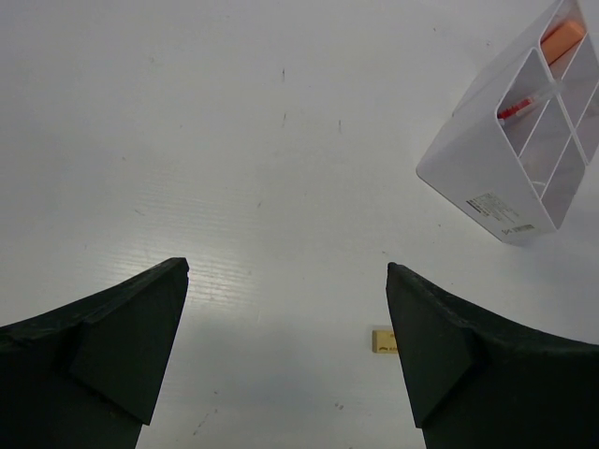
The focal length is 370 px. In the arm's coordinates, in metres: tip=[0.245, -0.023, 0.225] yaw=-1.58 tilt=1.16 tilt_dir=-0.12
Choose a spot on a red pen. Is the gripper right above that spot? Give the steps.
Red pen: pixel (520, 108)
Going straight down, the gripper lands at: (242, 301)
Error right in the image ≈ 0.254 m
Error up in the image ≈ 0.184 m
Image right, in the arm's axes = (cos(yaw), sin(yaw)) = (cos(-1.58), sin(-1.58)) = (-0.009, -1.000)
Image up, in the arm's axes = (-sin(yaw), cos(yaw)) = (1.000, -0.009)
Move = error right × image right + error up × image up = 0.254 × (-0.009, -1.000) + 0.184 × (1.000, -0.009) = (0.182, -0.256) m
Goal = tip + move = (0.245, -0.023) + (0.182, -0.256) = (0.427, -0.279) m
Distance to move = √(0.182² + (-0.256)²) = 0.314 m
Lined up (within 0.02 m)? 0.314 ≥ 0.02, so no
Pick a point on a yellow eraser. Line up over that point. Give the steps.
Yellow eraser: pixel (383, 340)
Going straight down, the gripper lands at: (242, 301)
Error right in the image ≈ 0.138 m
Error up in the image ≈ -0.036 m
Image right, in the arm's axes = (cos(yaw), sin(yaw)) = (cos(-1.58), sin(-1.58)) = (-0.009, -1.000)
Image up, in the arm's axes = (-sin(yaw), cos(yaw)) = (1.000, -0.009)
Move = error right × image right + error up × image up = 0.138 × (-0.009, -1.000) + (-0.036) × (1.000, -0.009) = (-0.037, -0.138) m
Goal = tip + move = (0.245, -0.023) + (-0.037, -0.138) = (0.208, -0.161) m
Distance to move = √((-0.037)² + (-0.138)²) = 0.143 m
Lined up to begin with (within 0.02 m)? 0.143 ≥ 0.02, so no
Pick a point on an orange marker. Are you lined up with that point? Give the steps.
Orange marker: pixel (562, 37)
Going straight down, the gripper lands at: (242, 301)
Error right in the image ≈ 0.310 m
Error up in the image ≈ 0.269 m
Image right, in the arm's axes = (cos(yaw), sin(yaw)) = (cos(-1.58), sin(-1.58)) = (-0.009, -1.000)
Image up, in the arm's axes = (-sin(yaw), cos(yaw)) = (1.000, -0.009)
Move = error right × image right + error up × image up = 0.310 × (-0.009, -1.000) + 0.269 × (1.000, -0.009) = (0.266, -0.312) m
Goal = tip + move = (0.245, -0.023) + (0.266, -0.312) = (0.511, -0.335) m
Distance to move = √(0.266² + (-0.312)²) = 0.410 m
Lined up (within 0.02 m)? 0.410 ≥ 0.02, so no
